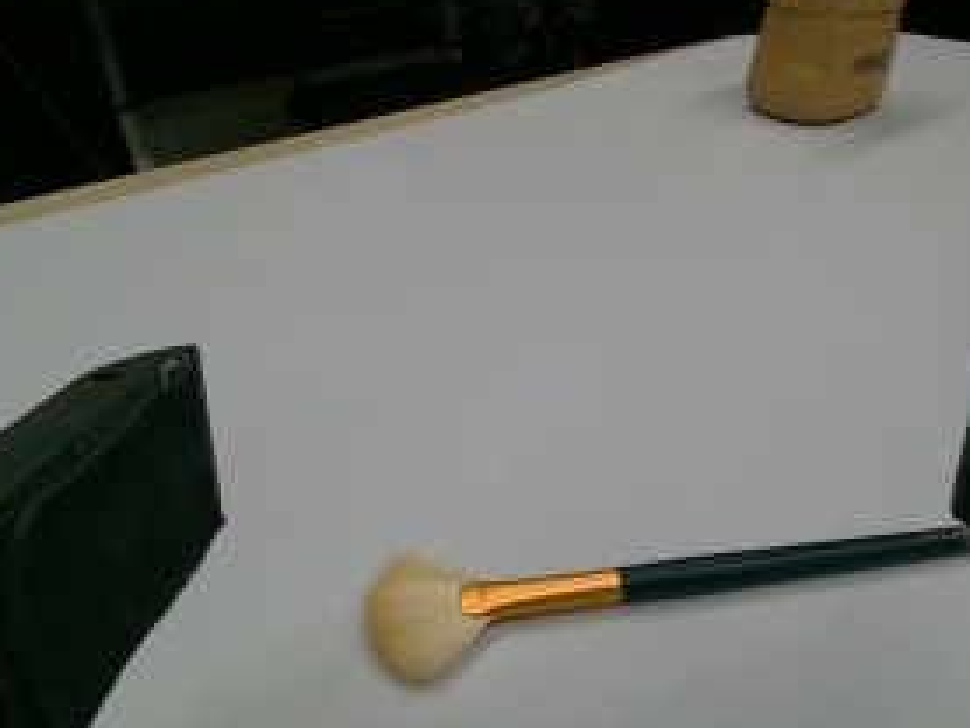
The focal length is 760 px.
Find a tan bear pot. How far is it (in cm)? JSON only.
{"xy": [828, 33], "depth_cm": 41.2}
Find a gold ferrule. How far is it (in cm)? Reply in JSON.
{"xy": [530, 596], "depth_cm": 16.7}
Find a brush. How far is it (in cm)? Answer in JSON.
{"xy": [432, 607], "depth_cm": 16.7}
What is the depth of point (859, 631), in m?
0.163
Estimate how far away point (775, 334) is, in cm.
26.2
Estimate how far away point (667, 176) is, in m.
0.388
